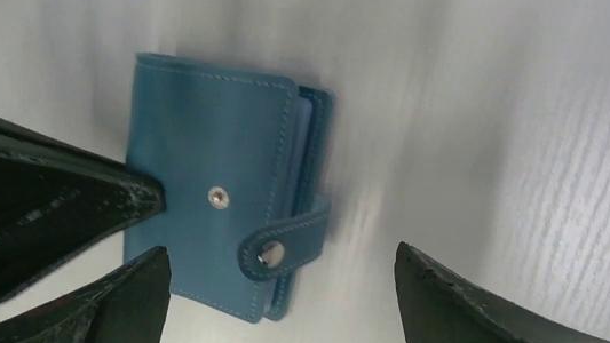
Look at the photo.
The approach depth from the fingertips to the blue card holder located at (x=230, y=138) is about 48 millimetres.
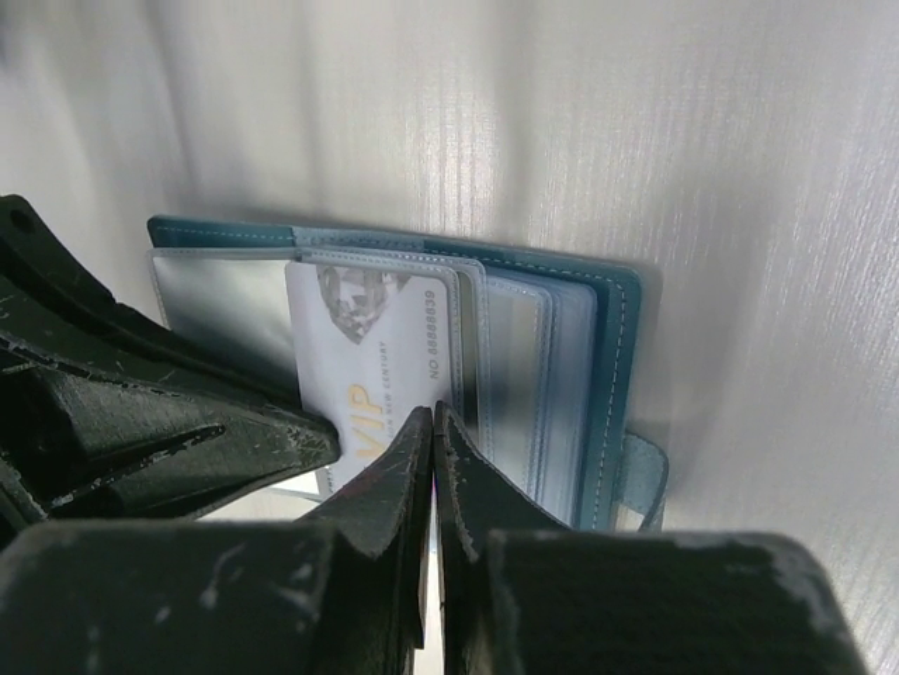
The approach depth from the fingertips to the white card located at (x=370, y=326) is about 21 millimetres.
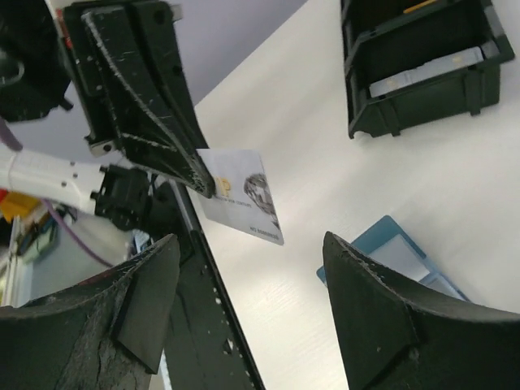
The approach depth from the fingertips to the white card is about 38 millimetres.
